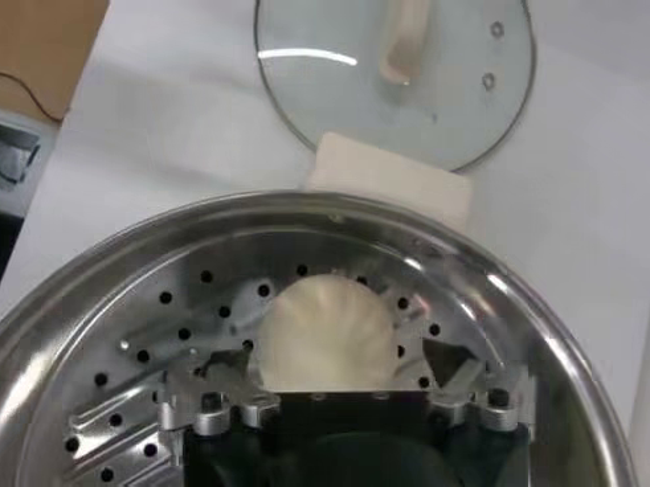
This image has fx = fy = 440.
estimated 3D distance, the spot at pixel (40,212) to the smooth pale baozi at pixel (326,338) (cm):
30.7
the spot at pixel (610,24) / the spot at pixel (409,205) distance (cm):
42.2
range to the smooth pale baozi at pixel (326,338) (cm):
23.6
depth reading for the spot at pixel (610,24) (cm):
46.4
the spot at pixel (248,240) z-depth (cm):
25.2
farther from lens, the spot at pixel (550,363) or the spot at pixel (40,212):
spot at pixel (40,212)
